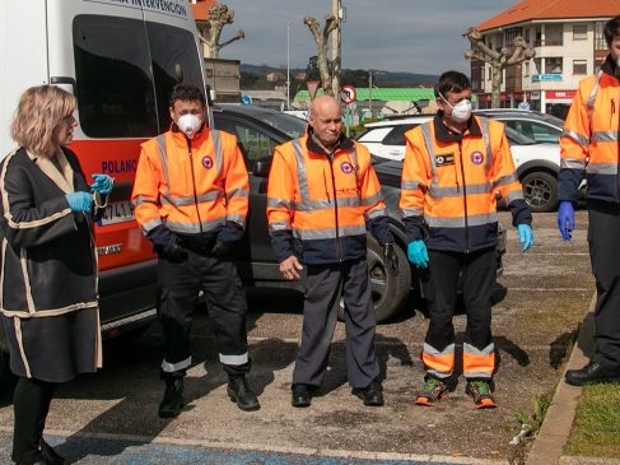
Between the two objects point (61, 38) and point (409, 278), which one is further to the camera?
point (409, 278)

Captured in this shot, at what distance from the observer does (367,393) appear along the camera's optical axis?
5676 mm

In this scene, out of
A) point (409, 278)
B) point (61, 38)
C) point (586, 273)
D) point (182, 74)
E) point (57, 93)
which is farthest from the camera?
point (586, 273)

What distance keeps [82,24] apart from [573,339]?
3.96 m

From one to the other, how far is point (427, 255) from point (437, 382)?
77cm

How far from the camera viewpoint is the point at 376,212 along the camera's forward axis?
5565 mm

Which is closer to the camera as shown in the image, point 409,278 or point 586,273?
point 409,278

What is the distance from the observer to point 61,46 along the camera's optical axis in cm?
521

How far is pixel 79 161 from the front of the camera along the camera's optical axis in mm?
5079

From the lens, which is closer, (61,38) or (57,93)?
(57,93)

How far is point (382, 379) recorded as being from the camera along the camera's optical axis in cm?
624

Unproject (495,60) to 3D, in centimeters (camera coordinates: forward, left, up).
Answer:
(4639, -874, 808)

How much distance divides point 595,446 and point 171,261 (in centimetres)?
239

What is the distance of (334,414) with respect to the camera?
559cm

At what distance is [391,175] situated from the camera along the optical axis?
9.76m

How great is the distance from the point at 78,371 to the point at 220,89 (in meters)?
13.7

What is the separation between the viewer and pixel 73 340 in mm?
4528

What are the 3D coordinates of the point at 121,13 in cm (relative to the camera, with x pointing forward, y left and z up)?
(575, 110, 128)

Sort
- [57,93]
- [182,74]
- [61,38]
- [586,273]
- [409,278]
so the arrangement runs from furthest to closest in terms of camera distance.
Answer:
[586,273] → [409,278] → [182,74] → [61,38] → [57,93]

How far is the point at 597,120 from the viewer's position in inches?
214

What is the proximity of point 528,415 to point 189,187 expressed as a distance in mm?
2199

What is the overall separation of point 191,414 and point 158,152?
1.48 m

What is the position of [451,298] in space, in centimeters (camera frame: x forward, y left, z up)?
(561, -79, -37)
